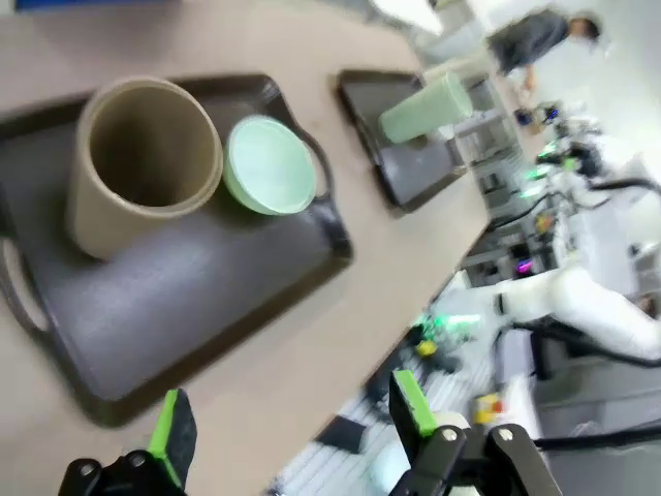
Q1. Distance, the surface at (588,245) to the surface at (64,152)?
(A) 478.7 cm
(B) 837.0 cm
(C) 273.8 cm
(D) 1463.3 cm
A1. C

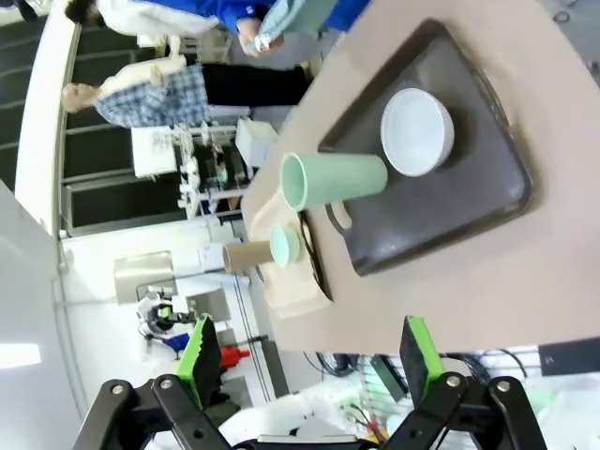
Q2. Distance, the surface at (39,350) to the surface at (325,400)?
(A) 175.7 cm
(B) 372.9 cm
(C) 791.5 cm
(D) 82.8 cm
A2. B

